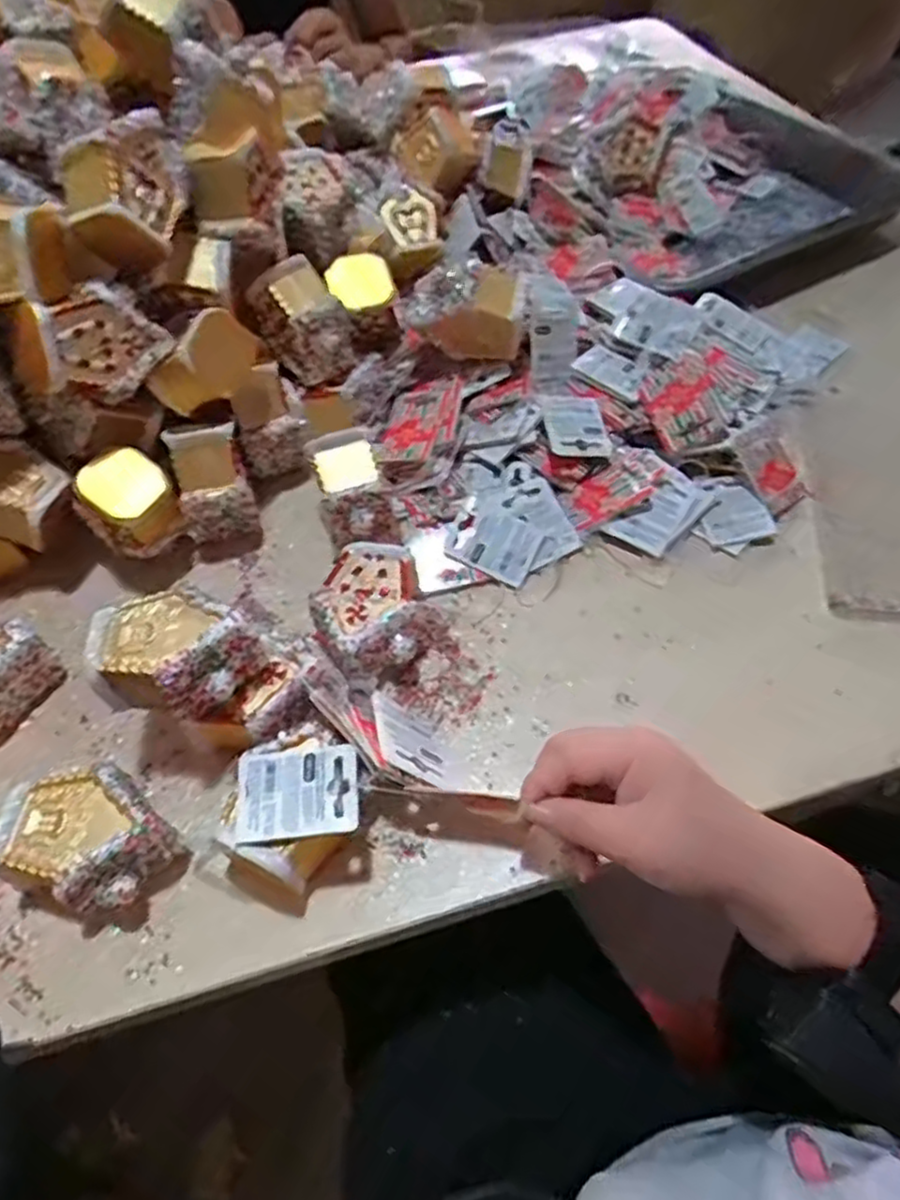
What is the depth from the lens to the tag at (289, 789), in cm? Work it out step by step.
Edge pixels: (237, 795), (359, 795)
Actual size across the line of sight ≈ 6.1 cm
Apparent size = 359 - 237 = 122 px
Focal length ≈ 710 px
Depth = focal length · actual size / apparent size = 710 · 6.1 / 122 = 35.5 cm
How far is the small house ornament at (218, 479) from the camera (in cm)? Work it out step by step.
Edge pixels: (197, 428), (231, 549)
Actual size across the line of sight ≈ 8.8 cm
Apparent size = √((231 - 197)² + (549 - 428)²) = 126 px
Depth = focal length · actual size / apparent size = 710 · 8.8 / 126 = 49.6 cm
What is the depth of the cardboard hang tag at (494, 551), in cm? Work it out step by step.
Edge pixels: (451, 525), (532, 569)
Actual size across the line of sight ≈ 6.2 cm
Apparent size = √((532 - 451)² + (569 - 525)²) = 92 px
Depth = focal length · actual size / apparent size = 710 · 6.2 / 92 = 47.8 cm
